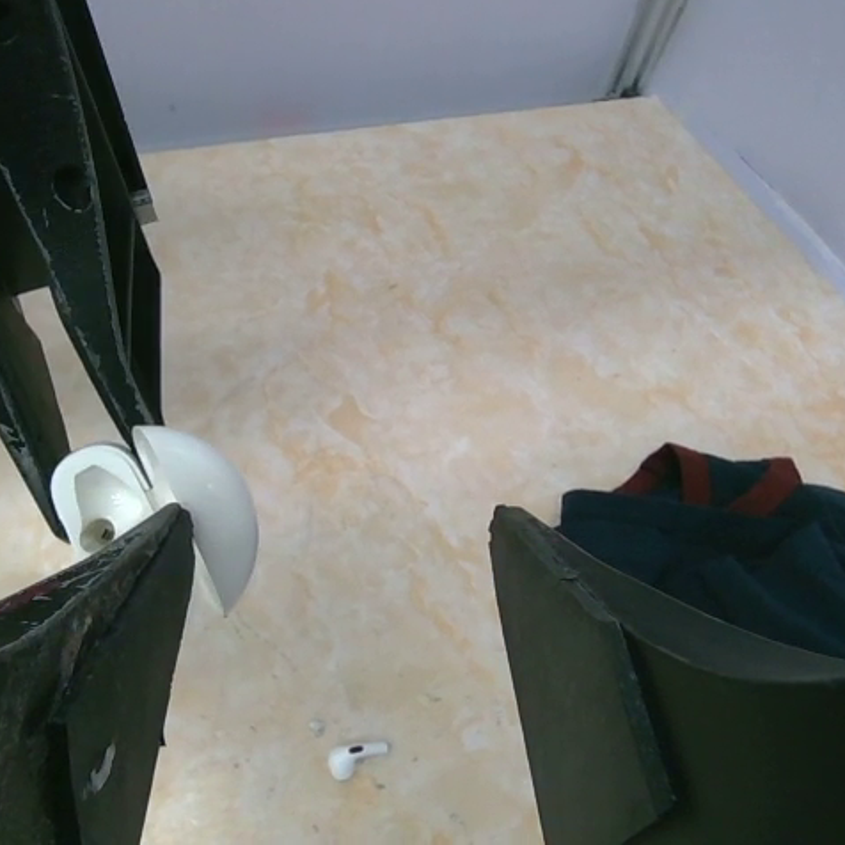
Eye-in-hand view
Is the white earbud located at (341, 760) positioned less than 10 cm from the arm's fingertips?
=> No.
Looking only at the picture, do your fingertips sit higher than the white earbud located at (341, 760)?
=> Yes.
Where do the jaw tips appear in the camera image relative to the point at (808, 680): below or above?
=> Above.
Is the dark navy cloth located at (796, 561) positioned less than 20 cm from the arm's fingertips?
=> No.
